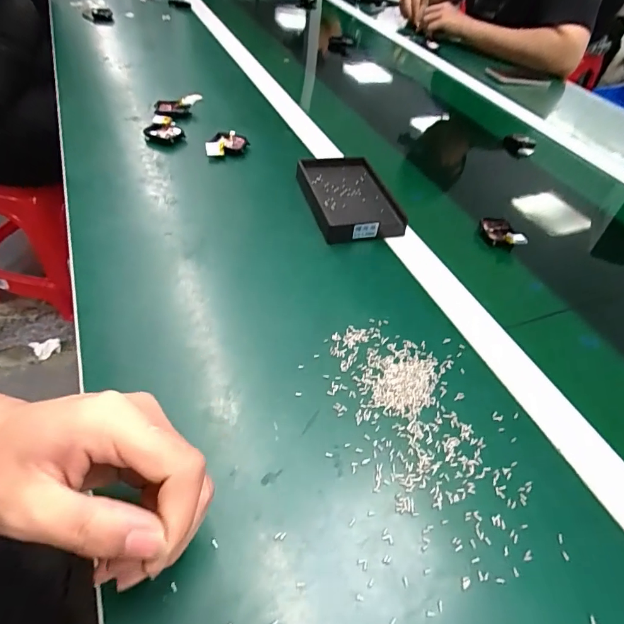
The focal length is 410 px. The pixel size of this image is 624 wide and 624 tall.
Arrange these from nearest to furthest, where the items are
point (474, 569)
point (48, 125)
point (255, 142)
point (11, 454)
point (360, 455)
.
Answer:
1. point (11, 454)
2. point (474, 569)
3. point (360, 455)
4. point (255, 142)
5. point (48, 125)

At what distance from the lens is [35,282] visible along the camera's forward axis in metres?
1.130

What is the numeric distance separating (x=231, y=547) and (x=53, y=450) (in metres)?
0.117

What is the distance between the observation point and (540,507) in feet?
0.866

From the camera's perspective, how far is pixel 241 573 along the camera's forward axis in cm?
22.8

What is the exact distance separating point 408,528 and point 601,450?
17.0 cm

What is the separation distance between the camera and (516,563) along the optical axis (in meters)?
0.240

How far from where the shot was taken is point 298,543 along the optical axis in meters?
0.240

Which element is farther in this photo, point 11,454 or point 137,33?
point 137,33

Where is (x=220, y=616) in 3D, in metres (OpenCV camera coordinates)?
(-0.046, 0.156, 0.215)

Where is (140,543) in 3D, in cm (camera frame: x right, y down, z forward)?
(-6.5, 8.8, 16.2)

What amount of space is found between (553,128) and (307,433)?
1.088 meters

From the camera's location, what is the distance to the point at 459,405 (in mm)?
308

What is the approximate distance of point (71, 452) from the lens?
0.563 ft

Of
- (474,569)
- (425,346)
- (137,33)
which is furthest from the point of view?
(137,33)

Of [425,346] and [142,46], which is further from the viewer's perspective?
[142,46]

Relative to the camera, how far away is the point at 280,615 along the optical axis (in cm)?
21.7

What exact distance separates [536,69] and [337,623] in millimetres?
1189

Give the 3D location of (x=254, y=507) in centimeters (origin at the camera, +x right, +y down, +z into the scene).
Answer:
(-3.4, 11.9, 25.4)

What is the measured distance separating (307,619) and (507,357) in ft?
0.829

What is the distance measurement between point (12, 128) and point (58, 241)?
1.011 ft

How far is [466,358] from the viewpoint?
1.122 ft
